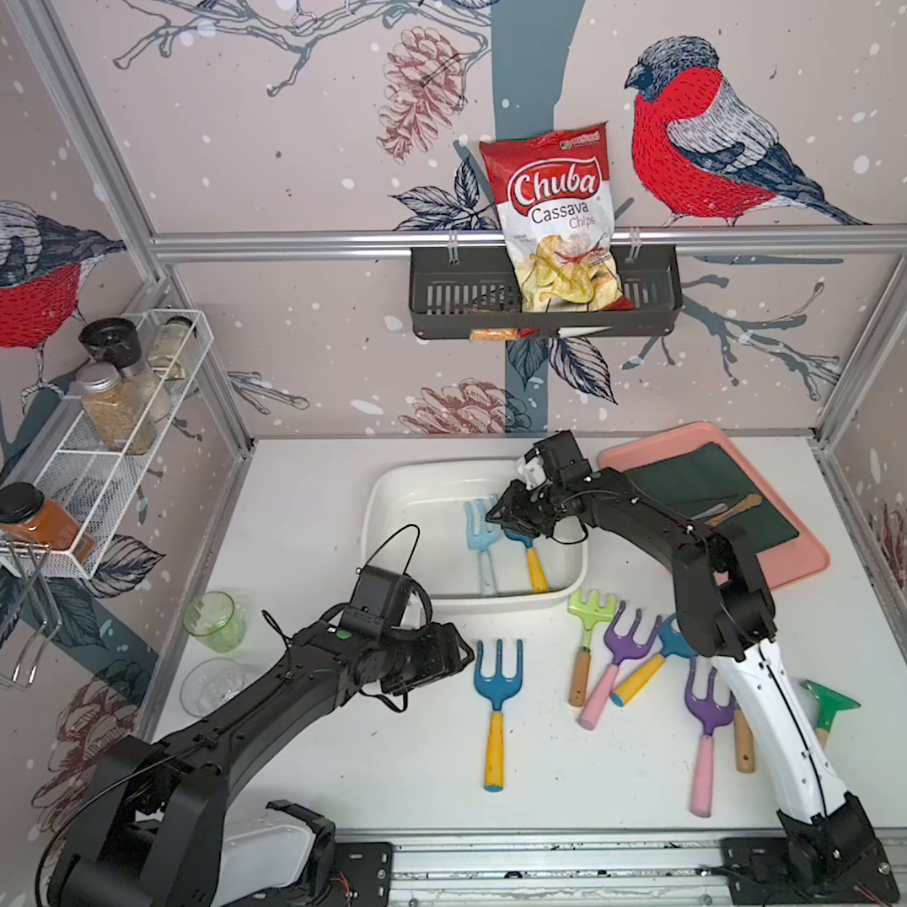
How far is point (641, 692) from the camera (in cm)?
89.4
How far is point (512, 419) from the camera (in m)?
1.26
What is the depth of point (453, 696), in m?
0.90
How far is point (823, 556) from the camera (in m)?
1.04
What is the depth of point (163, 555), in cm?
101.5
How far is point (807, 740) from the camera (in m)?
0.66
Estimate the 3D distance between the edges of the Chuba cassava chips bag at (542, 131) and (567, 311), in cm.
24.1
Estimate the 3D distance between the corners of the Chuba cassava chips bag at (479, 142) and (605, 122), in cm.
18.1
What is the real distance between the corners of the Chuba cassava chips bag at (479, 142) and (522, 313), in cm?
23.3
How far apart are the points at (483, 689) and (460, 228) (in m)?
0.71
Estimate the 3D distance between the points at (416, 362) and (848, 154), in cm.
75.6
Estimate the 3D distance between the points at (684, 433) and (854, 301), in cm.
37.1
